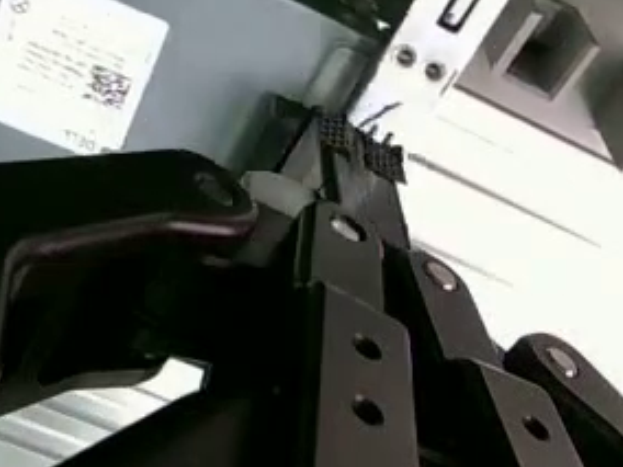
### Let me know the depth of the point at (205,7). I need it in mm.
197 millimeters.

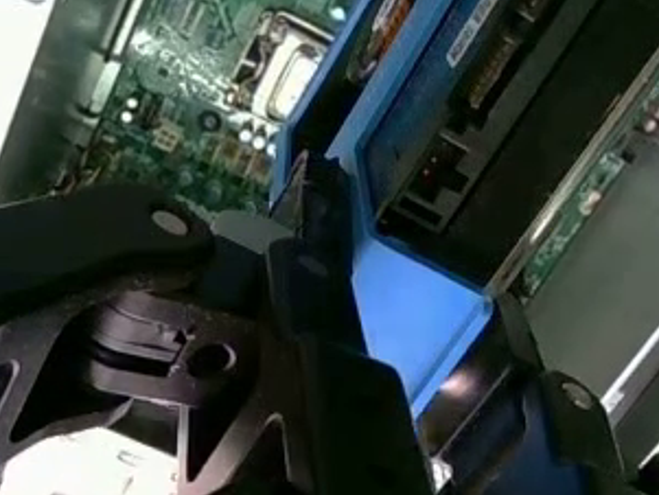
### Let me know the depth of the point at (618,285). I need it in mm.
389 millimeters.

